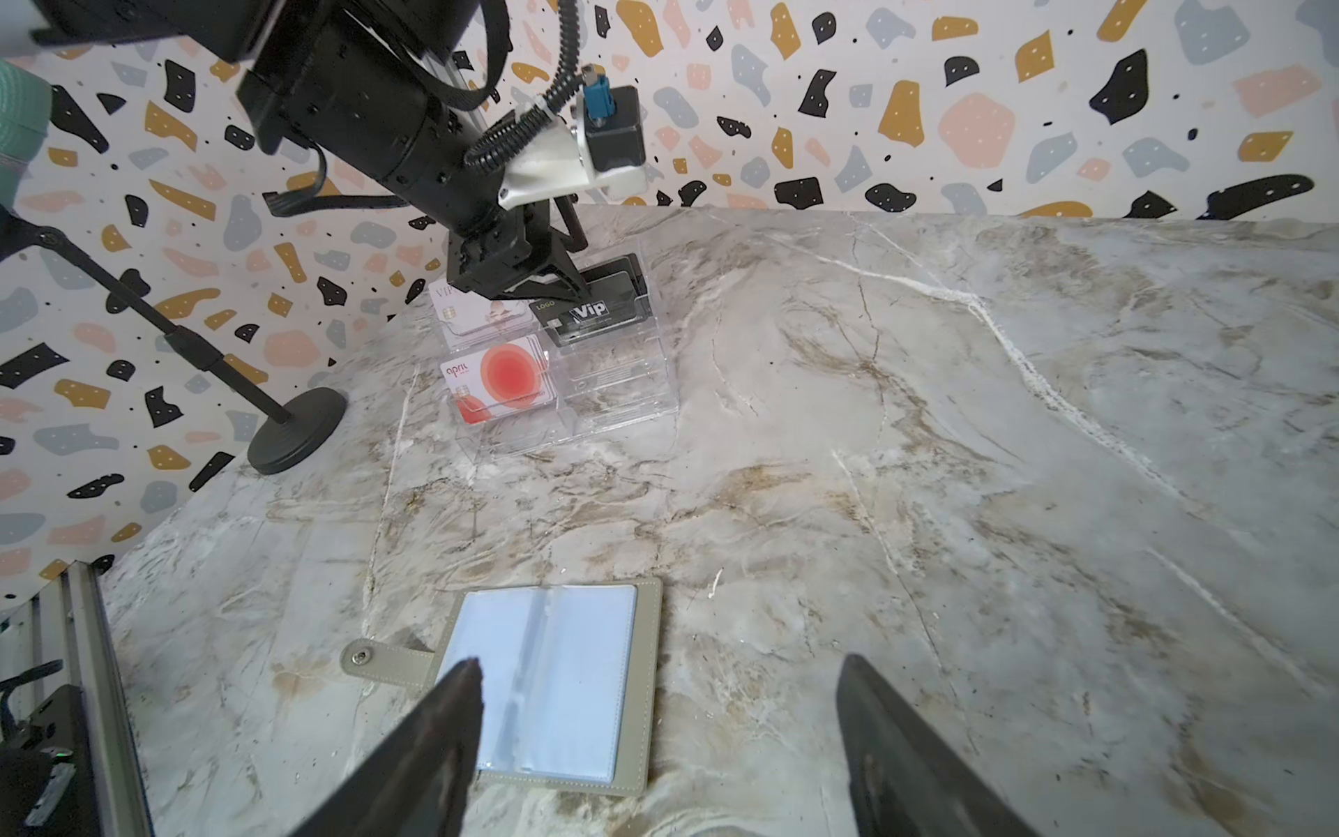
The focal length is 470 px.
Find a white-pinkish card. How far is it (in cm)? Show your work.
Position in the image: (495, 379)
Edges: (452, 396), (547, 365)
Span in the image = √((547 − 452)² + (396 − 365)²) = 100 px
Actual span ≈ 9.1 cm
Depth = focal length × actual span ÷ span in the image = 470 × 9.1 ÷ 100 = 42.8 cm
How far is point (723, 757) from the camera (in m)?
0.24
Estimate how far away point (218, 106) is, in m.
0.55
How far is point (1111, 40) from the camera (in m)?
0.33
